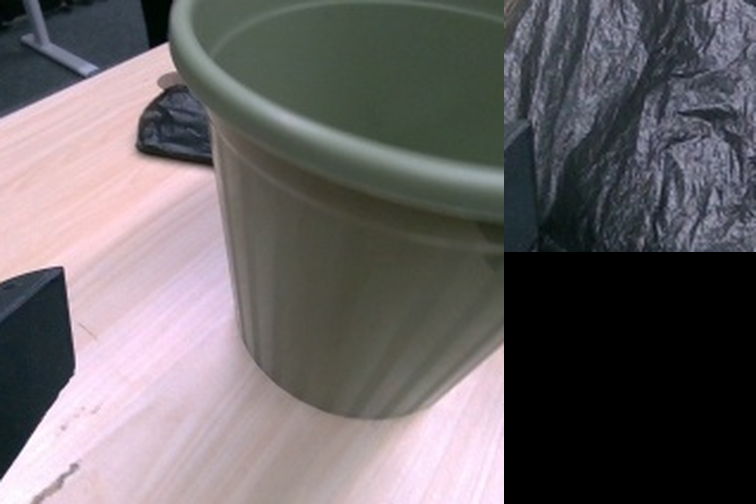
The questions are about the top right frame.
distance camera the black bag at x=752, y=122
Roughly is fine.
around 95 millimeters
Can you measure the black bag at x=752, y=122 to point x=547, y=86? Roughly is fine.
around 40 millimeters
What's the camera's distance to point x=695, y=108? Roughly is fine.
around 98 millimeters
What is the distance between the camera and point x=547, y=86? Roughly is fine.
around 103 millimeters
How far is point x=545, y=200 to point x=590, y=148? Roughly is fine.
around 12 millimeters
distance from camera to point x=533, y=103? Roughly is fine.
around 102 millimeters
Measure the straight-line distance from point x=702, y=143 to point x=533, y=103. Roughly is fine.
around 33 millimeters
How far from the camera would you say point x=747, y=210 is? Roughly is fine.
around 89 millimeters
